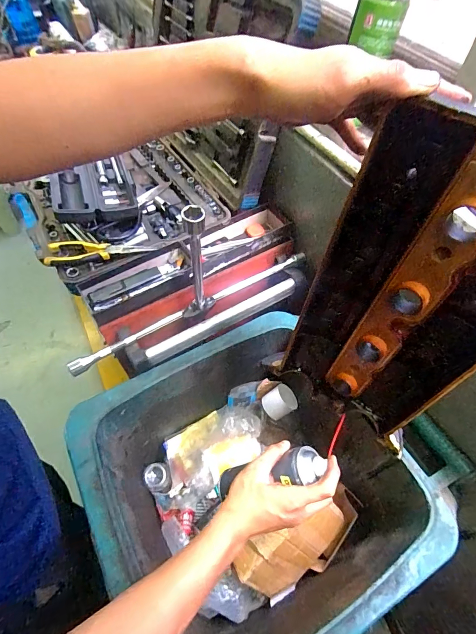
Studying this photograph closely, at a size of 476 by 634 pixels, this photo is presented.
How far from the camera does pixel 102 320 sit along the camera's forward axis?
60.8 centimetres

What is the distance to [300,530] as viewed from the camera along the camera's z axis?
65.7 cm

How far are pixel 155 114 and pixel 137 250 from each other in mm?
381

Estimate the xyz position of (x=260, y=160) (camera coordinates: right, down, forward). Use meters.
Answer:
(0.043, -0.297, 0.663)

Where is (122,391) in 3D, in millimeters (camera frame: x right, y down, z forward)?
(-200, 130, 606)

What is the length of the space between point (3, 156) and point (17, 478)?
41.9cm

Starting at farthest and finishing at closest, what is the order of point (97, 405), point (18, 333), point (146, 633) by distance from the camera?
point (18, 333), point (97, 405), point (146, 633)

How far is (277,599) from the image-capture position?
678 mm

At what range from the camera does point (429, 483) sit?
1.739 ft

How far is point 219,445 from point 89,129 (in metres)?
0.609

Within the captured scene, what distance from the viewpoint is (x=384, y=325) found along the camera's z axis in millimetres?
403

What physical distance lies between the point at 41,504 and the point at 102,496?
89 mm

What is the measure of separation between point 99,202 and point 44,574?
0.622 meters

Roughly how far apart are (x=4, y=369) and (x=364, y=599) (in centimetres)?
162.5

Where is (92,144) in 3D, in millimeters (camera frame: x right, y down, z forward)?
(-125, -149, 302)

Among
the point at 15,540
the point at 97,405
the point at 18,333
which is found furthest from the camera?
the point at 18,333

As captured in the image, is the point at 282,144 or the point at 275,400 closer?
the point at 282,144

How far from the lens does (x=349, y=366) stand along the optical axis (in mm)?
470

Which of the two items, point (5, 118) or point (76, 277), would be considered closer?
point (5, 118)

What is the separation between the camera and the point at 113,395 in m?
0.601

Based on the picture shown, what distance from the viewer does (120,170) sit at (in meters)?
0.731

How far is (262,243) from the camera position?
697 millimetres

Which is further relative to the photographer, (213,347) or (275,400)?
(275,400)
